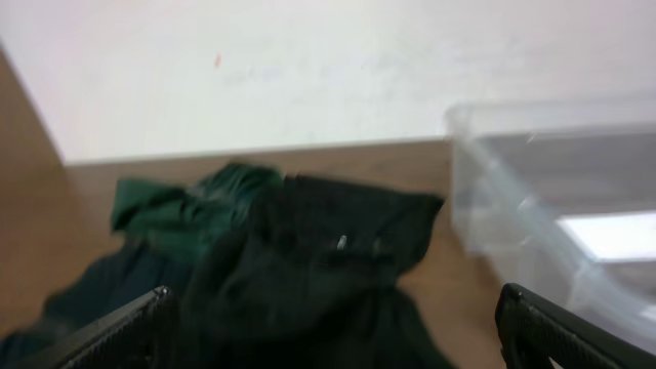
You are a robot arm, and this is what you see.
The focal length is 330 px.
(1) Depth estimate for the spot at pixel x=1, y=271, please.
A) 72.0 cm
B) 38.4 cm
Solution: B) 38.4 cm
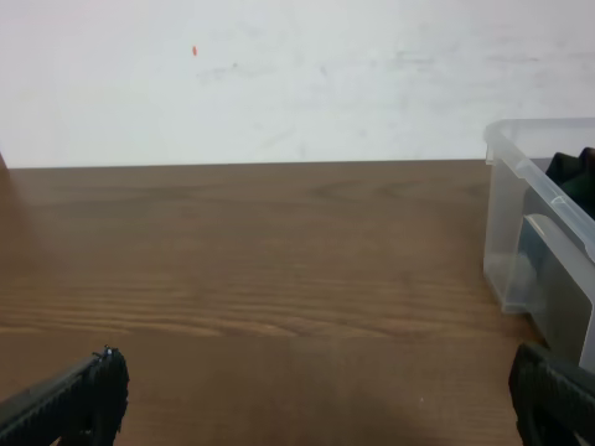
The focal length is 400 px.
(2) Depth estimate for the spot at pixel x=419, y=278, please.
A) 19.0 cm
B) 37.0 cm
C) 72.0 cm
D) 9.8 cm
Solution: B) 37.0 cm
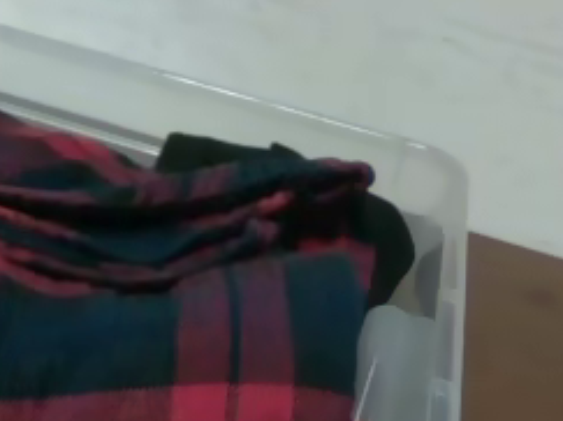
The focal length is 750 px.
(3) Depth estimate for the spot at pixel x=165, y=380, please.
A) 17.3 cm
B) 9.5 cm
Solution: A) 17.3 cm
